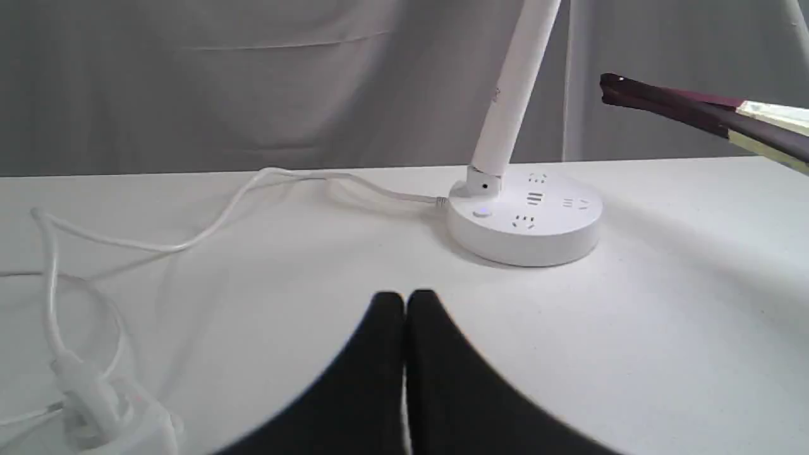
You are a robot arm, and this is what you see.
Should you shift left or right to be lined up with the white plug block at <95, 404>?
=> Left
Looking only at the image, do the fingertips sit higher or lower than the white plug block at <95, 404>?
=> Higher
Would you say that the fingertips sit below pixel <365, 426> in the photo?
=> No
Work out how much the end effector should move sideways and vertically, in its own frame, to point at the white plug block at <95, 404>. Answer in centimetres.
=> 16.5 centimetres left, 14.5 centimetres down
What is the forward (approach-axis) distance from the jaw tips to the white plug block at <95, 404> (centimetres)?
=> 15.2 centimetres
